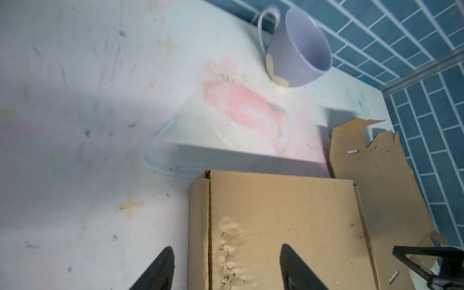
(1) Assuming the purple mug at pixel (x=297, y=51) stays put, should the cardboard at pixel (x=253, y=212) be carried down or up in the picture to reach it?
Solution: up
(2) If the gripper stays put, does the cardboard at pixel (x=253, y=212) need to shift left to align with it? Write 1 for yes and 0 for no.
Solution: 1
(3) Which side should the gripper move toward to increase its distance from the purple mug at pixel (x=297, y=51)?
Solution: left
